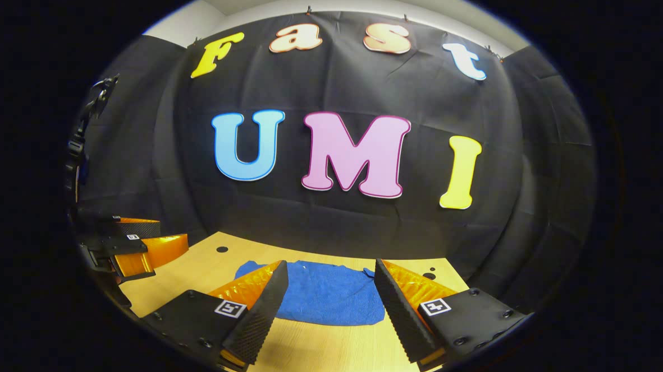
Question: Compare the spot at pixel (229,157) with the spot at pixel (430,140): which one is closer to the camera?
Answer: the spot at pixel (430,140)

Question: how far is the spot at pixel (197,100) from the spot at pixel (425,93) in real life
Answer: around 1016 mm

Question: From the spot at pixel (354,164), how far is the spot at pixel (239,271)?
Answer: around 607 mm

Question: The spot at pixel (197,100) is how far from the camera?
Answer: around 602 mm

Question: Estimate the camera's range to the spot at pixel (222,115).
Answer: around 611 mm

Question: What is the distance between the camera and the spot at pixel (425,93)?
Answer: around 528 mm

